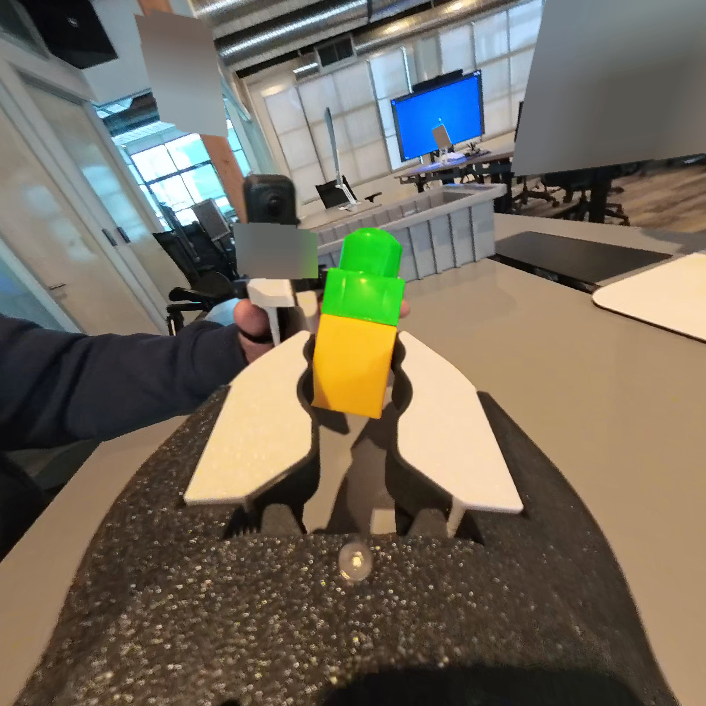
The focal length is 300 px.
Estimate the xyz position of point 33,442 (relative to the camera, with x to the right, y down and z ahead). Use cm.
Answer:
(-34.9, 9.7, 32.3)

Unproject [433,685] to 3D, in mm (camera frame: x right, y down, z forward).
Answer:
(10, 43, 38)

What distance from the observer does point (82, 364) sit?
0.339 metres

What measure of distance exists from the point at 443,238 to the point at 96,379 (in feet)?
1.642

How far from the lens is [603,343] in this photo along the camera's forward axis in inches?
9.71

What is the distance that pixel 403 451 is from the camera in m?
0.074

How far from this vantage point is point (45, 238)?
85.03 inches

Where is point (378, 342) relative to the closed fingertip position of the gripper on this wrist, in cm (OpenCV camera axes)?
(1.0, 0.4, -2.6)

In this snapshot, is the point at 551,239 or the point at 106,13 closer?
the point at 551,239

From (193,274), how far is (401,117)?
14.790ft

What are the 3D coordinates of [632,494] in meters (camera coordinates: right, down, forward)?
(0.142, 0.072, 0.150)

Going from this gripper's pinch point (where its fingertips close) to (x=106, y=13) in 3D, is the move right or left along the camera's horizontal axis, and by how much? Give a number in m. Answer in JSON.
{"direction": "left", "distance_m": 2.481}

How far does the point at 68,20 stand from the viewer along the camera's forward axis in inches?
110.90

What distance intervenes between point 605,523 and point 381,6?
6.069 metres

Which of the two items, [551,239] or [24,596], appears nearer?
[24,596]

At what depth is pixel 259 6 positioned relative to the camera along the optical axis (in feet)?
11.301

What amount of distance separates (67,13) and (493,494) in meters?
5.043

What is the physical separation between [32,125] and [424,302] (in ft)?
11.793

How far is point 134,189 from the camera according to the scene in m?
3.451

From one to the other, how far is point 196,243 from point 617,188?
4.208 m

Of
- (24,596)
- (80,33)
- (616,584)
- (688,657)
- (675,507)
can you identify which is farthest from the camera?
(80,33)

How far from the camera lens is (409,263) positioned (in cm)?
48.9

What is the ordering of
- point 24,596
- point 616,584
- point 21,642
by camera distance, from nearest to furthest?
point 616,584, point 21,642, point 24,596

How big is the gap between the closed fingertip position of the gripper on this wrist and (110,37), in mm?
5030

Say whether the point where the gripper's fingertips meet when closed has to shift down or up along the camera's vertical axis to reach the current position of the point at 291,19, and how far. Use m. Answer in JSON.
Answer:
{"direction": "up", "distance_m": 4.350}

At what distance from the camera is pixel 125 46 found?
310.7 cm

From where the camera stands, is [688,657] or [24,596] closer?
[688,657]
